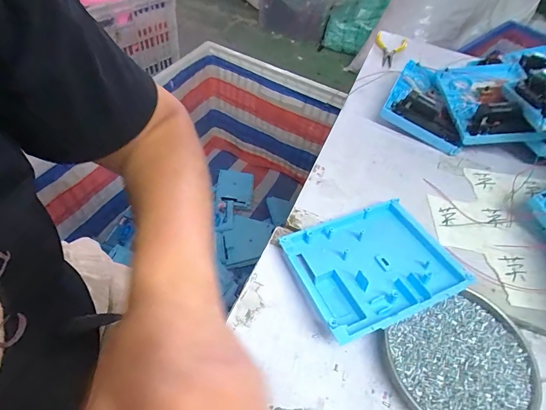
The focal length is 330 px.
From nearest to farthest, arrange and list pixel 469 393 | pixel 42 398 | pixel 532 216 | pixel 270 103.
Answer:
pixel 42 398, pixel 469 393, pixel 532 216, pixel 270 103

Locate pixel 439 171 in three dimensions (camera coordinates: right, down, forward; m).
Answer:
(0.243, -0.049, 0.486)

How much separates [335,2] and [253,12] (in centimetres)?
56.5

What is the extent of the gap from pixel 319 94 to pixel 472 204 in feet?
2.309

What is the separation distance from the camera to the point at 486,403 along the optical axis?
28.9 centimetres

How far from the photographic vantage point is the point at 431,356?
1.041 ft

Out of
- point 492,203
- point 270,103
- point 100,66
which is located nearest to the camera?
point 100,66

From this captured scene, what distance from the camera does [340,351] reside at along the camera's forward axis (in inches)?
12.53

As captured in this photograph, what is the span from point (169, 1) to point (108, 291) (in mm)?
1471

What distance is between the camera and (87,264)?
0.388 meters

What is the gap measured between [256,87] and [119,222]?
623mm

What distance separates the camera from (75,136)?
9.64 inches

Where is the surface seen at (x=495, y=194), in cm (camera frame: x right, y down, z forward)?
(31.1, -1.5, 46.6)

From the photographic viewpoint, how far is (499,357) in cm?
31.4

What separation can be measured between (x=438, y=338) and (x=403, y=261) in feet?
0.261

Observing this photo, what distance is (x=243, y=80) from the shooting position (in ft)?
3.756

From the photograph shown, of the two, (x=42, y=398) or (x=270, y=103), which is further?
(x=270, y=103)

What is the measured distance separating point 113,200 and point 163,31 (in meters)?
0.898

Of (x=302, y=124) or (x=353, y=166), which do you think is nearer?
(x=353, y=166)

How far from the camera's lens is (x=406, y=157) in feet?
1.591

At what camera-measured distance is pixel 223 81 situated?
3.913 feet

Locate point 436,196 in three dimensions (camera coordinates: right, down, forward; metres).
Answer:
(0.218, -0.012, 0.446)

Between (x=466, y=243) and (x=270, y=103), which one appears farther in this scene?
(x=270, y=103)
